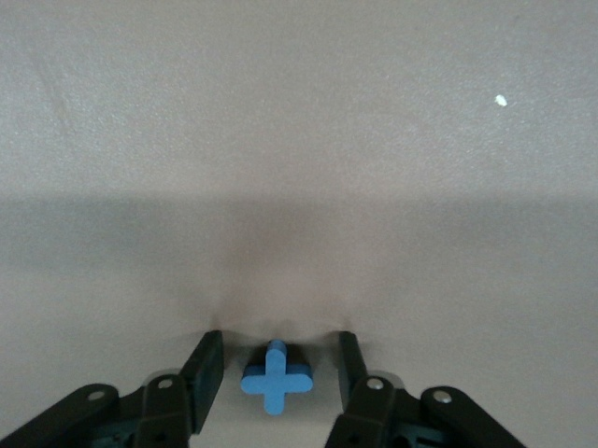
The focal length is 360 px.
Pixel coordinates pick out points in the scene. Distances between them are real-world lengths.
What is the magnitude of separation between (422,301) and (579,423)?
92 millimetres

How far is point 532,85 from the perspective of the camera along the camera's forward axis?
0.140 meters

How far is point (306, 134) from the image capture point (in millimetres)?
143

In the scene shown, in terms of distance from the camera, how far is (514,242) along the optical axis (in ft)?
0.489

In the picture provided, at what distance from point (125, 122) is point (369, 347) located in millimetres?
137

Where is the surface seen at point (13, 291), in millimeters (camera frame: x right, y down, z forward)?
(-122, 27, 152)

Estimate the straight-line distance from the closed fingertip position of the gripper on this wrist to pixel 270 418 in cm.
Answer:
2.4

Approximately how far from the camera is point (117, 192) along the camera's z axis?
14.6cm

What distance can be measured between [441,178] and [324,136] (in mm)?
50

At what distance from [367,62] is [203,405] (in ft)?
0.467

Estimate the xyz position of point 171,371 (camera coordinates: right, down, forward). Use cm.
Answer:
(-5.7, 6.3, 15.8)

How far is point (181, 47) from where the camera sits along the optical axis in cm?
13.8

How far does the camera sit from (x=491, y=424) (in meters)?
0.095

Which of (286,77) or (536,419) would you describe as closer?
(286,77)

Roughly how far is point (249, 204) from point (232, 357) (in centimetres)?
6.7

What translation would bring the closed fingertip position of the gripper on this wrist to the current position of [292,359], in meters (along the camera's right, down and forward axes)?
(0.006, -0.005, -0.007)

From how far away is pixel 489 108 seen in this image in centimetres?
14.1

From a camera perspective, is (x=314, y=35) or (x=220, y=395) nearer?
(x=314, y=35)

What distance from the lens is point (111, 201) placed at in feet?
0.482

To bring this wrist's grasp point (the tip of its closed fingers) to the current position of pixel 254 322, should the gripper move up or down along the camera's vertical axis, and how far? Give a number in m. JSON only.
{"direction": "up", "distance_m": 0.022}

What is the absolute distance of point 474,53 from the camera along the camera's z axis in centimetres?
13.9

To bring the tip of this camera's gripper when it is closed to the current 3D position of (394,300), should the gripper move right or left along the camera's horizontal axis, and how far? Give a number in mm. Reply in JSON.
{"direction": "right", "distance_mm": 50}

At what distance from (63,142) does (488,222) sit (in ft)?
0.574

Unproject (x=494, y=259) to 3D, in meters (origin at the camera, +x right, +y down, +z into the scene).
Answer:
(0.080, 0.013, 0.150)

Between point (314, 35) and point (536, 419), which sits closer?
point (314, 35)
